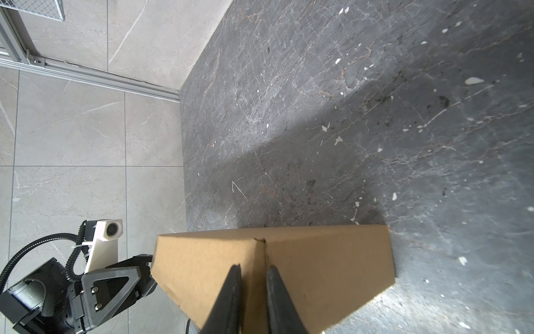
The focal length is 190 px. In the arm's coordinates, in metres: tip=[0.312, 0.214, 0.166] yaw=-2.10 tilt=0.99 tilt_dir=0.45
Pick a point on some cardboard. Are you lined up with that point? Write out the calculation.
Cardboard: at (332, 262)
Where the gripper would land, going straight down: (253, 274)
Gap right in the image ≈ 0.009 m
Gap up in the image ≈ -0.009 m, after correcting for the viewing angle (in raw pixels, the point is above the landing spot)
Image right, in the arm's axes = (cos(yaw), sin(yaw)) = (cos(-2.10), sin(-2.10)) = (-0.505, -0.863)
Image up, in the arm's axes = (-sin(yaw), cos(yaw)) = (0.863, -0.505)
Move = gap right × image right + gap up × image up = 0.009 × (-0.505, -0.863) + (-0.009) × (0.863, -0.505) = (-0.012, -0.003) m
Goal = tip + move = (0.312, 0.214) + (-0.012, -0.003) = (0.300, 0.211) m
Length of the move = √((-0.012)² + (-0.003)²) = 0.012 m
Lined up (within 0.02 m)? 0.012 < 0.02, so yes
